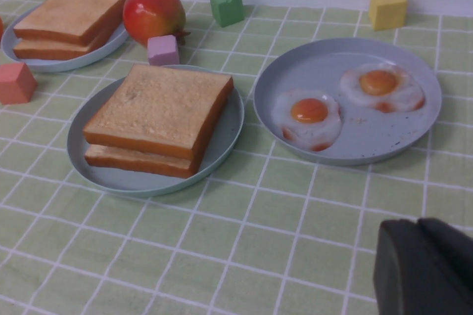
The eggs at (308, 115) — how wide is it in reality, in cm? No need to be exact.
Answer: 7 centimetres
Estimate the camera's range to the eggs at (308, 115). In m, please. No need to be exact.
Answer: 0.46 metres
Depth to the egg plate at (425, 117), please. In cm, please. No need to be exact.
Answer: 44 centimetres
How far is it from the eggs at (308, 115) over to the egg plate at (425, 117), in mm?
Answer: 113 millimetres
